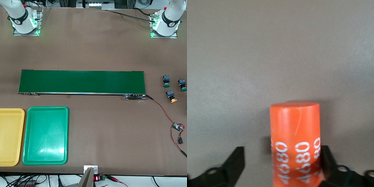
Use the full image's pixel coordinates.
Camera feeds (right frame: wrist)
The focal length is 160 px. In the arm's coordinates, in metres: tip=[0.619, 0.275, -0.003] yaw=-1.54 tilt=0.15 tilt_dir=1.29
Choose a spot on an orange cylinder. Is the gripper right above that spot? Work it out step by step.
Orange cylinder: at (295, 135)
Going straight down, the gripper lands at: (283, 151)
Error right in the picture: about 0.018 m
Error up in the picture: about 0.028 m
Picture right, in the arm's axes = (cos(yaw), sin(yaw)) = (cos(-1.54), sin(-1.54)) = (0.031, -1.000)
Picture up, in the arm's axes = (-sin(yaw), cos(yaw)) = (1.000, 0.031)
Move = error right * picture right + error up * picture up = 0.018 * (0.031, -1.000) + 0.028 * (1.000, 0.031) = (0.029, -0.017) m
Goal = tip + move = (0.619, 0.275) + (0.029, -0.017) = (0.648, 0.258) m
Length of the move = sqrt(0.029^2 + (-0.017)^2) = 0.034 m
Lined up (within 0.02 m)? 0.034 >= 0.02, so no
